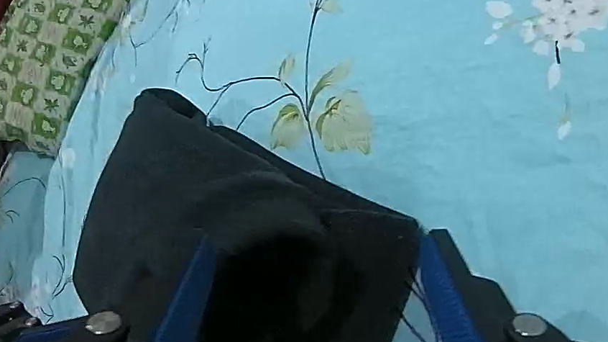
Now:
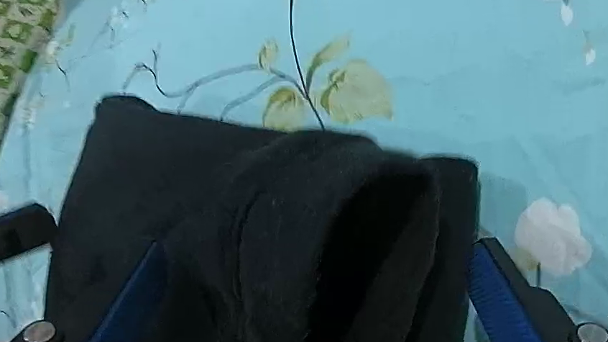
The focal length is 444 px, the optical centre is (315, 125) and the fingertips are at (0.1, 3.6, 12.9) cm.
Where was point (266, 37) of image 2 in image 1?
[287, 50]
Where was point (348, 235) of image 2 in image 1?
[253, 276]
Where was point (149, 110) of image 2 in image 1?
[176, 110]
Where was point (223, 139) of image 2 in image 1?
[209, 159]
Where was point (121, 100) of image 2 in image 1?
[156, 95]
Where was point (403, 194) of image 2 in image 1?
[301, 253]
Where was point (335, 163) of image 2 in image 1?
[249, 218]
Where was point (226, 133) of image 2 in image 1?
[217, 152]
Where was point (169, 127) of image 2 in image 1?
[179, 135]
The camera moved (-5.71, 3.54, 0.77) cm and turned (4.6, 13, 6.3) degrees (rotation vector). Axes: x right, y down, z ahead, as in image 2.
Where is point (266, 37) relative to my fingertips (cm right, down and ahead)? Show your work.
Match in image 1: (287, 50)
Lens distortion: small
Without the rotation = (287, 50) rotated by (-4.6, -13, -6.3) degrees = (177, 93)
Disparity in x = 177 − 266 = -89 px
Pixels from centre = 177 − 315 = -138 px
Depth = (focal length × move right − pixels from centre × move ahead) / disparity = (444 × (-5.71) − (-138) × 0.77) / (-89) = (-2535.24 − (-106.26)) / (-89) = -2428.98 / (-89) = 27.3 cm
Right of the camera = (x − centre x) × depth / focal length = (266 − 315) × 27.3 / 444 = -3.0 cm
Down from the camera = (y − centre y) × depth / focal length = (37 − 125) × 27.3 / 444 = -5.4 cm
Offset = (right, down, depth) − fingertips = (-3.0, -5.4, 27.3) − (0.1, 3.6, 12.9) = (-3.1, -9.0, 14.4) cm
Between the fingers? no
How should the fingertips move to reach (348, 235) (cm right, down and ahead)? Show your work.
Match in image 1: (253, 276)
Lens distortion: small
Without the rotation = (253, 276) rotated by (-4.6, -13, -6.3) degrees = (162, 339)
Disparity in x = 162 − 348 = -186 px
Pixels from centre = 162 − 315 = -153 px
Depth = (focal length × move right − pixels from centre × move ahead) / disparity = (444 × (-5.71) − (-153) × 0.77) / (-186) = (-2535.24 − (-117.81)) / (-186) = -2417.43 / (-186) = 13.0 cm
Right of the camera = (x − centre x) × depth / focal length = (348 − 315) × 13.0 / 444 = 1.0 cm
Down from the camera = (y − centre y) × depth / focal length = (235 − 125) × 13.0 / 444 = 3.2 cm
Offset = (right, down, depth) − fingertips = (1.0, 3.2, 13.0) − (0.1, 3.6, 12.9) = (0.9, -0.4, 0.1) cm
Between the fingers? yes
